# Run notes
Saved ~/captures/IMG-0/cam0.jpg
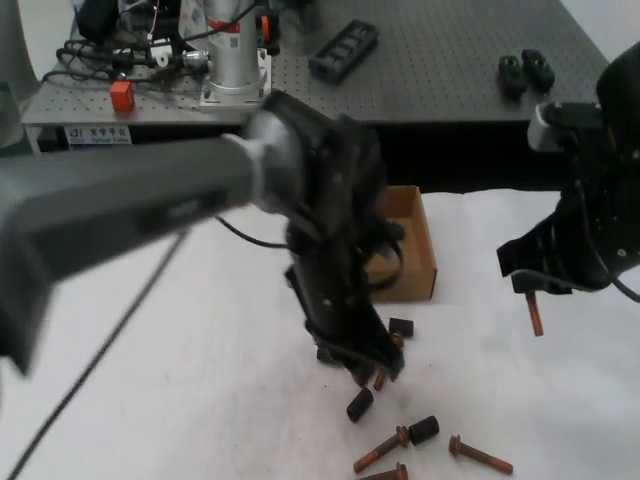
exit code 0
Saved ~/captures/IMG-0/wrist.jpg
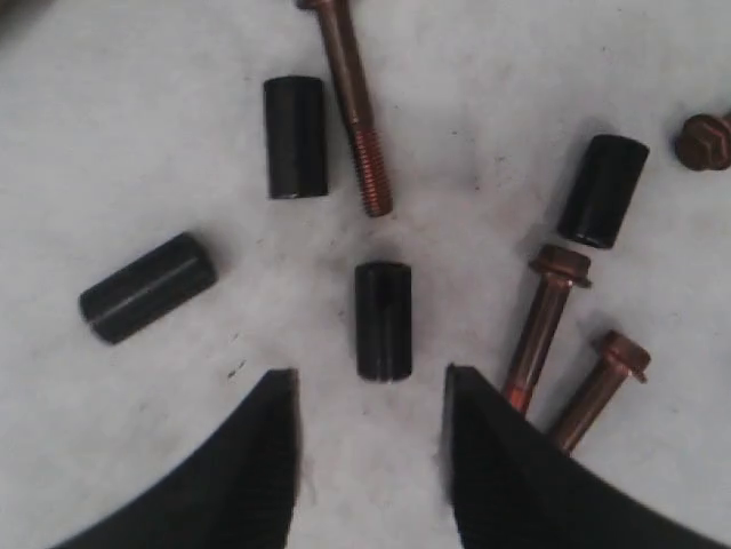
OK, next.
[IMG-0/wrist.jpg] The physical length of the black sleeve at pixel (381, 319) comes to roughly 4 cm.
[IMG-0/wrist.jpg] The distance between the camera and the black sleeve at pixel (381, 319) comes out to 17 cm.
